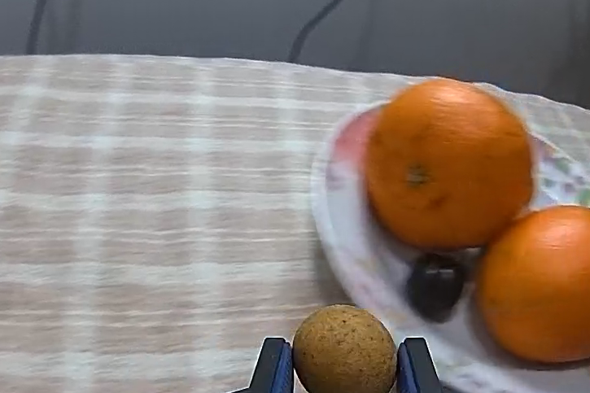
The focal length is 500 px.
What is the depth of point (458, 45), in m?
0.52
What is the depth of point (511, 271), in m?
0.18
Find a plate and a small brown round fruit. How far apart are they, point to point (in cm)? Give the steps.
Plate: pixel (370, 265), depth ≈ 19.0 cm
Small brown round fruit: pixel (343, 353), depth ≈ 11.2 cm
Difference across the image ≈ 1.7 cm
Depth difference = 19.0 - 11.2 = 7.8 cm
Straight-line distance = √(difference across the image² + depth difference²) = √(1.7² + 7.8²) = 8.0 cm
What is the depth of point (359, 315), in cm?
12.1
